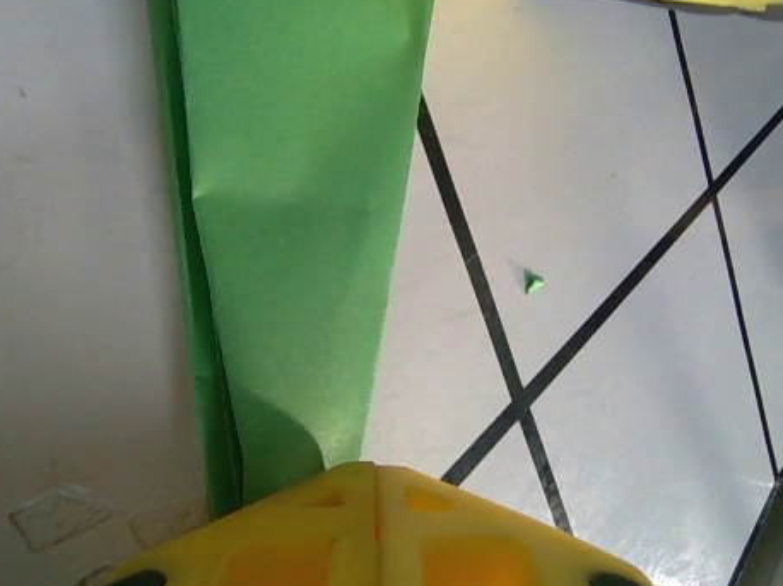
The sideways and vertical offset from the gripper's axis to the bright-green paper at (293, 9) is 0.4 in to the left and 2.4 in up.
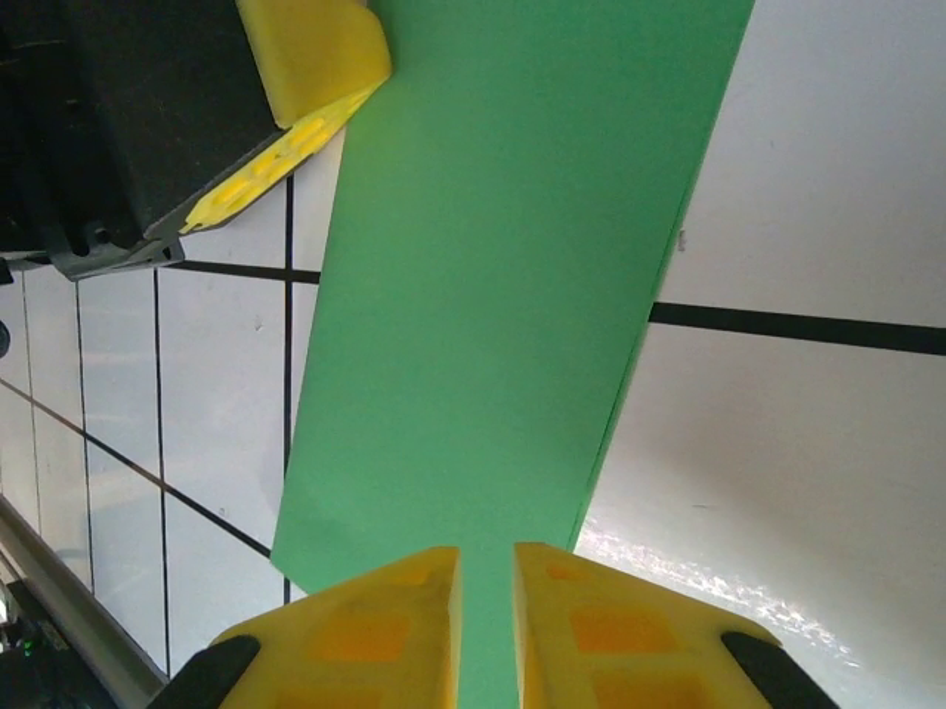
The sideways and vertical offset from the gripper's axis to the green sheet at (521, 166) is 0.3 in to the right and 2.1 in up.
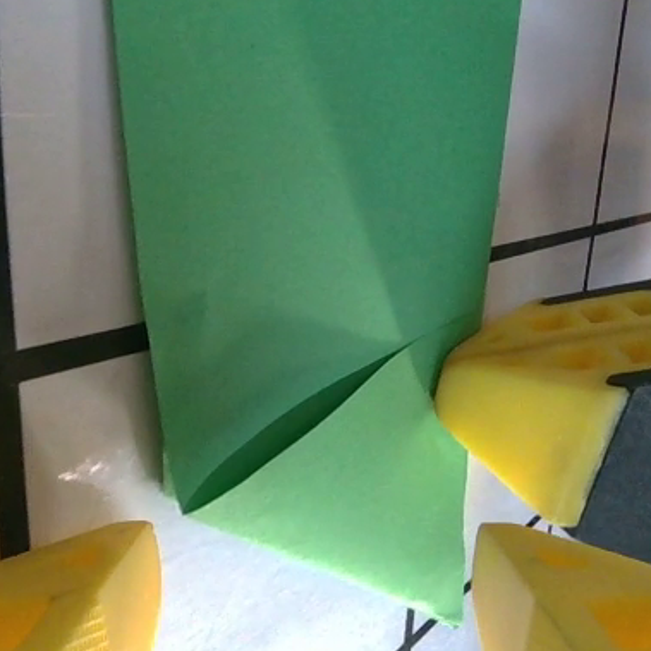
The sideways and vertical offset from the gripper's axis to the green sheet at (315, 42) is 0.0 in to the right and 2.5 in up.
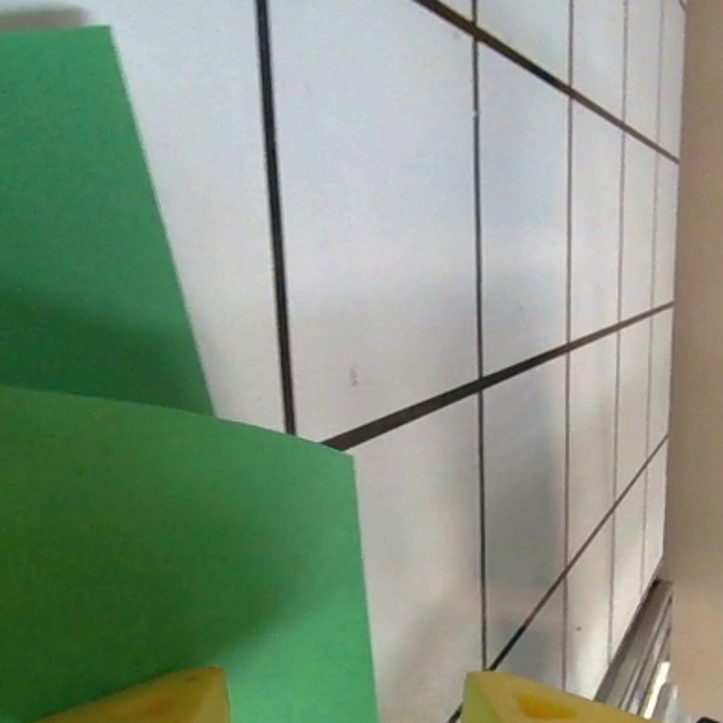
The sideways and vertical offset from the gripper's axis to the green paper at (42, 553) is 1.4 in to the left and 0.9 in up.
